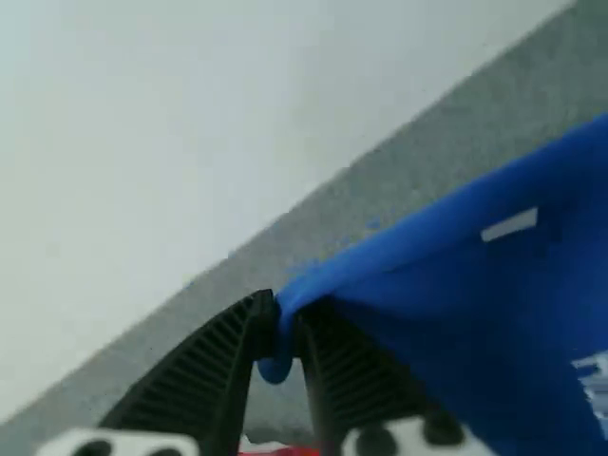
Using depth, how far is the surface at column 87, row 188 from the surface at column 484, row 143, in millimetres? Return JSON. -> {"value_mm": 416}
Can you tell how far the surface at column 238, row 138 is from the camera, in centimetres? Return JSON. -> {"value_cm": 45.5}
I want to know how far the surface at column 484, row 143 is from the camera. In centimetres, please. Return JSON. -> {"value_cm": 47.0}
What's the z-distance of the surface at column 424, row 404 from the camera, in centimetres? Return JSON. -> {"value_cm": 8.4}
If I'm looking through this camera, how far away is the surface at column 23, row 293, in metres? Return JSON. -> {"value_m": 0.464}
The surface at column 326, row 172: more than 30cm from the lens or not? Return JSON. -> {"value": true}
